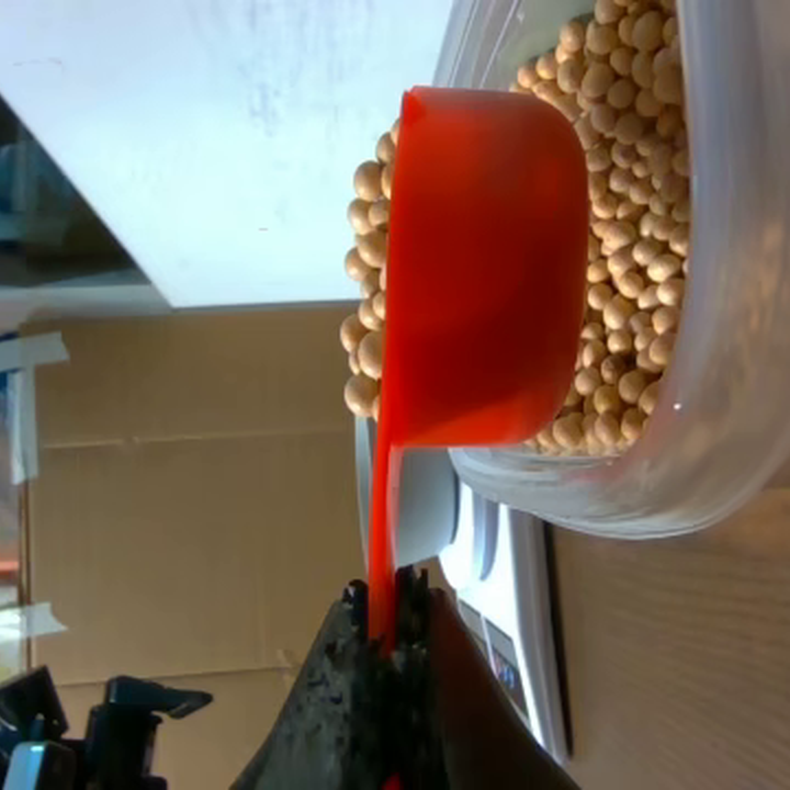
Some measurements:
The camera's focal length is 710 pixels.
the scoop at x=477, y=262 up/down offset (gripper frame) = Up by 1.8 inches
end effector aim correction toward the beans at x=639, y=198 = Right by 2.4 inches, up by 1.7 inches
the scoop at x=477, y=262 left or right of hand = Right
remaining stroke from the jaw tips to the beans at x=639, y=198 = 3.7 inches
